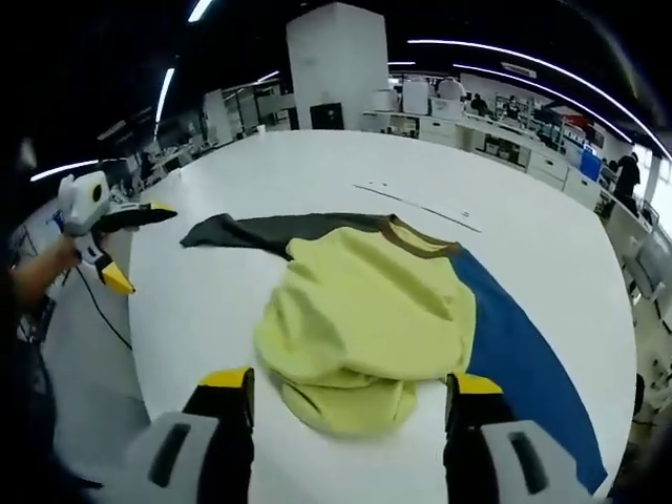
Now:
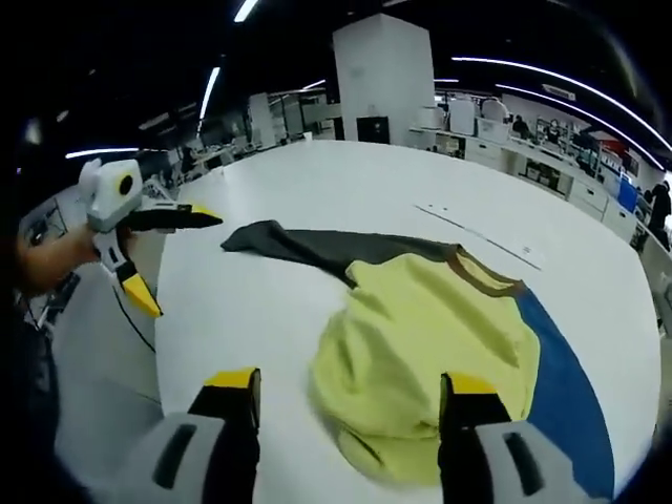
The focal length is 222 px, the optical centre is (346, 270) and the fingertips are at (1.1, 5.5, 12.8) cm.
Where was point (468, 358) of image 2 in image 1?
[398, 316]
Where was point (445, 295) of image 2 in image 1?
[377, 261]
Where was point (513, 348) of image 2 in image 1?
[443, 301]
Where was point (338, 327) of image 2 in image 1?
[276, 297]
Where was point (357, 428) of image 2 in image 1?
[295, 381]
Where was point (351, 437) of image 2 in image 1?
[291, 389]
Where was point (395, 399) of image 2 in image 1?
[324, 353]
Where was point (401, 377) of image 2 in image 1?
[328, 333]
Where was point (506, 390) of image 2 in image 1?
[438, 341]
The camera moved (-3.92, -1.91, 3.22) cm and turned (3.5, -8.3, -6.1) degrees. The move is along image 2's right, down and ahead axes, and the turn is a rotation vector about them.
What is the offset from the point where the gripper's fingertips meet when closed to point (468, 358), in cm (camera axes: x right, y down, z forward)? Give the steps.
In image 1: (398, 316)
Lens distortion: too large to triangulate
Depth ≈ 18.7 cm
Right of the camera ≈ 12.3 cm
Down from the camera ≈ 8.9 cm
From the fingertips = (right, down, depth) - fingertips = (12.3, 8.9, 18.7) - (1.1, 5.5, 12.8) = (11.2, 3.4, 5.9) cm
Is that point where the fingertips would close? no
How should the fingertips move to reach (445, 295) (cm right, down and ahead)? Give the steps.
In image 1: (377, 261)
Lens distortion: too large to triangulate
Depth ≈ 25.0 cm
Right of the camera ≈ 12.1 cm
Down from the camera ≈ 3.1 cm
From the fingertips = (right, down, depth) - fingertips = (12.1, 3.1, 25.0) - (1.1, 5.5, 12.8) = (11.0, -2.4, 12.2) cm
Is that point where the fingertips would close? no
